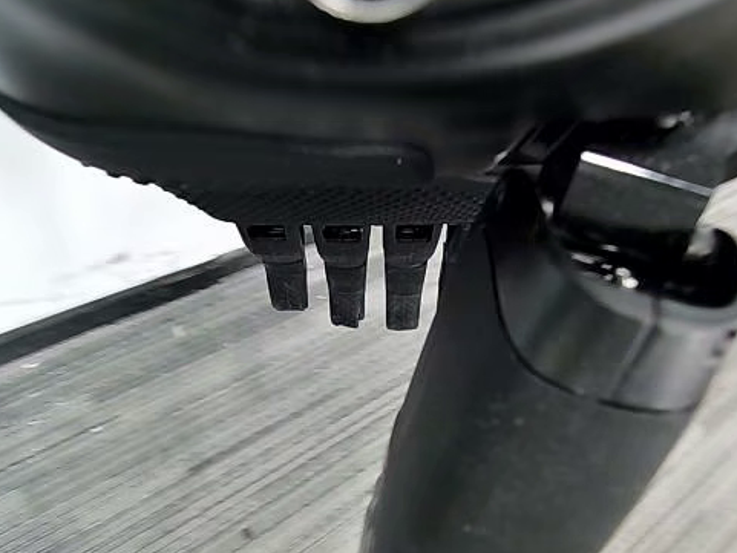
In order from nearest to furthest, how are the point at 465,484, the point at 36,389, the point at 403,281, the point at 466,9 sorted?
the point at 466,9 → the point at 465,484 → the point at 403,281 → the point at 36,389

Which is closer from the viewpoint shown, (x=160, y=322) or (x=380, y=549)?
(x=380, y=549)

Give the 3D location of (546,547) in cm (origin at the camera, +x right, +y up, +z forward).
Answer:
(2.7, -4.1, 6.7)

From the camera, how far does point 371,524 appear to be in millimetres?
86

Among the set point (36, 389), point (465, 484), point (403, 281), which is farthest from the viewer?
point (36, 389)

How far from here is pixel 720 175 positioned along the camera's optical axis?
0.174 feet

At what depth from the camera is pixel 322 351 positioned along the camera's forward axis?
0.625 metres

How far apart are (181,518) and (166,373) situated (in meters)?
0.169

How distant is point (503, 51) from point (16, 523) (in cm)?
65.4

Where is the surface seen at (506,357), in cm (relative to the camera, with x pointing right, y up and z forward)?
(1.8, -1.0, 5.7)

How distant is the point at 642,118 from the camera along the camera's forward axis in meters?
0.053

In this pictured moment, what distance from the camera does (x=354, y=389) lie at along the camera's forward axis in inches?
24.50

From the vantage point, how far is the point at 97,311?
56.4cm

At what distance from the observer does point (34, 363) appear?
1.736 ft

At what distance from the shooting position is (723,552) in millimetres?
738

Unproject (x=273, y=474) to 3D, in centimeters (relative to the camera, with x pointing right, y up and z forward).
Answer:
(-11.7, -24.6, 56.4)

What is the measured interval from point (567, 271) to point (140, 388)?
596 millimetres

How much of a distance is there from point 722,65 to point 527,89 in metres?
0.019

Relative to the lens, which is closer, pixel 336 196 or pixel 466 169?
pixel 466 169

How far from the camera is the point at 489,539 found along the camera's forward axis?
0.222 feet

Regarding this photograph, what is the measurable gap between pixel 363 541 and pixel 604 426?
0.185ft

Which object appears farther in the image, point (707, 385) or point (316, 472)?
point (316, 472)

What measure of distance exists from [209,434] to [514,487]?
1.849ft
